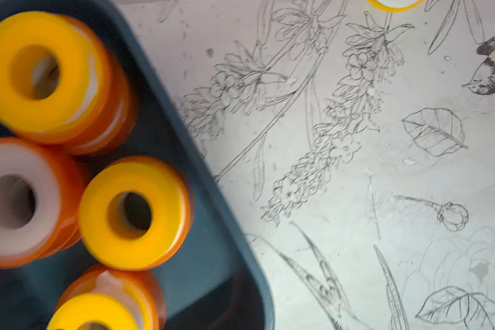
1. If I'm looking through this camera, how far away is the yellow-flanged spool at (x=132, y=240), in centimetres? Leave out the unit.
20.6
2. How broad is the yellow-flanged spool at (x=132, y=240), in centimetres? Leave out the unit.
6.5
